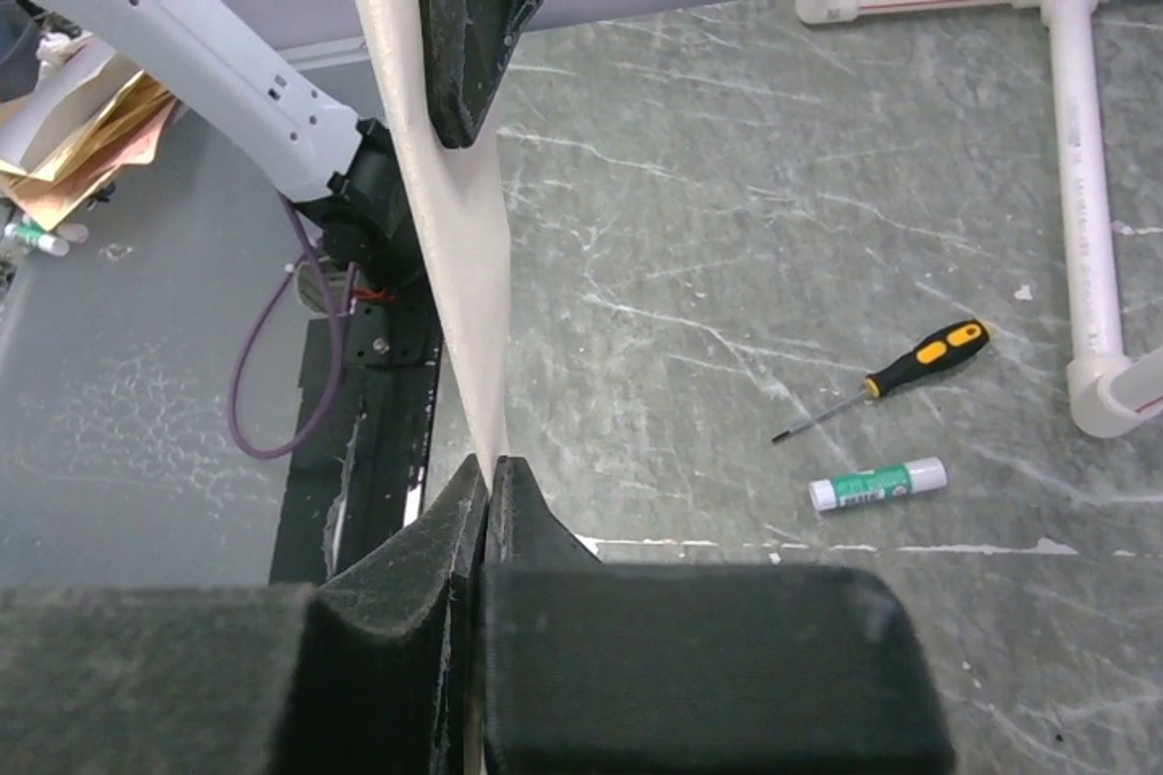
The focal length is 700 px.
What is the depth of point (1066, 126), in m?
0.504
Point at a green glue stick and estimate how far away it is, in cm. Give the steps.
Pixel: (898, 480)
Endpoints: (812, 497), (945, 471)
Apparent size = √((945 − 812)² + (497 − 471)²) = 136 px
Real size ≈ 8.4 cm
Distance = focal length × real size ÷ apparent size = 700 × 8.4 ÷ 136 = 43.2 cm
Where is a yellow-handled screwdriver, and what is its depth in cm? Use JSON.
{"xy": [952, 346], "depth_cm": 46.5}
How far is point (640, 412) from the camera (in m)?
0.527
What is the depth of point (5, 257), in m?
0.754
